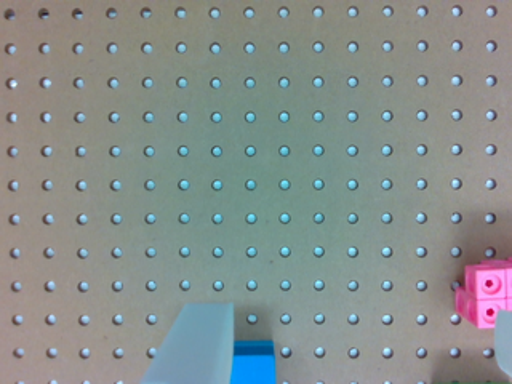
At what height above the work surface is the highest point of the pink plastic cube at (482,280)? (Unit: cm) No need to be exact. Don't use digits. Four centimetres
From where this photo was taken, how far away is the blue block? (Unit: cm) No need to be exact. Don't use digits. Thirty-three centimetres
